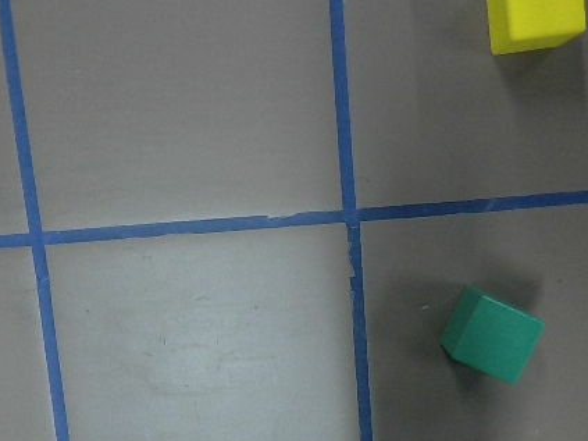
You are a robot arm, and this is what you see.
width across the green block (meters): 0.059
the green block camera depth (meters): 0.445
